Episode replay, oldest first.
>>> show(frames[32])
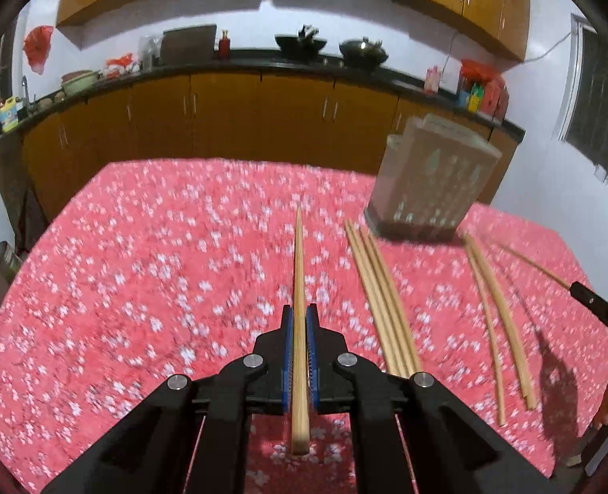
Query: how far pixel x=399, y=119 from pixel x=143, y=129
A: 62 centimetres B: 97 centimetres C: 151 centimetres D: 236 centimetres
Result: C
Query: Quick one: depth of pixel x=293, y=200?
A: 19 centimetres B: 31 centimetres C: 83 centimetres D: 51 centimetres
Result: B
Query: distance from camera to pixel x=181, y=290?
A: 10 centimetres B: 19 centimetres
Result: B
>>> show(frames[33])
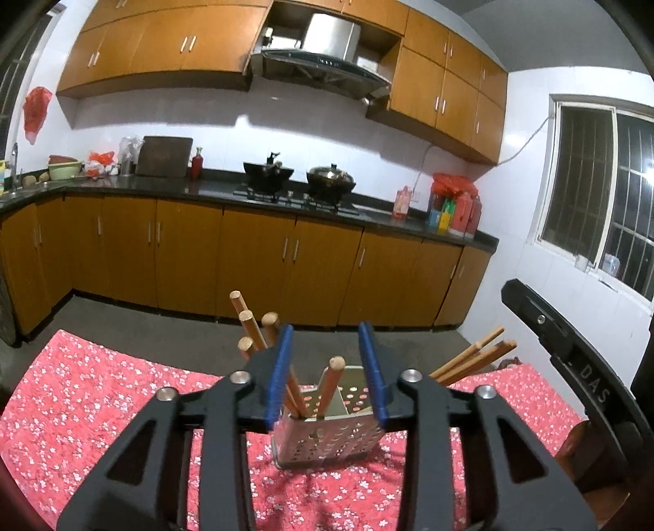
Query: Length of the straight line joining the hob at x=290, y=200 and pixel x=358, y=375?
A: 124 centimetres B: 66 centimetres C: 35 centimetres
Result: A
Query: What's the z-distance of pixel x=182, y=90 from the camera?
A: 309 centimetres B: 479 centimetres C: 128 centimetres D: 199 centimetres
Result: C
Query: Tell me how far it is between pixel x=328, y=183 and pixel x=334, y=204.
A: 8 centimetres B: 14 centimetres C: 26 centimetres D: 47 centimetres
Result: B
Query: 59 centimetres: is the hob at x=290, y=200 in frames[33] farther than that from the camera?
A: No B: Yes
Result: B
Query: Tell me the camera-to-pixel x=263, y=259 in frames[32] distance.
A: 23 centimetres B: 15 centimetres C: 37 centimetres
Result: A
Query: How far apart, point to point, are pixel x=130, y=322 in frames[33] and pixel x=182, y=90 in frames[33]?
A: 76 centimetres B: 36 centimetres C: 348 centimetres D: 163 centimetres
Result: D
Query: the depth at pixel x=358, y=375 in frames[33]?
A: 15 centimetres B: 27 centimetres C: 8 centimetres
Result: B
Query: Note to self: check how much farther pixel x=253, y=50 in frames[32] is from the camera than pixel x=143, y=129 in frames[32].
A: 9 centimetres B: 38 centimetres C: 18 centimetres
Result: C
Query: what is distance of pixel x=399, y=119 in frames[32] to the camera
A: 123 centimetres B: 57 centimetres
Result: A
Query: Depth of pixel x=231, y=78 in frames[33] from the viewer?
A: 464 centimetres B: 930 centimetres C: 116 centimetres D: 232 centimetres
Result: C
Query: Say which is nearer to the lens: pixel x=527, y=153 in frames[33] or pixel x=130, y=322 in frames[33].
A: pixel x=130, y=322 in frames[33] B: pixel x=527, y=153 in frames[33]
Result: A
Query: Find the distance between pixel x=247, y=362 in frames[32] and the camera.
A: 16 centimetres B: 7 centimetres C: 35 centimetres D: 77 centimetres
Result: B
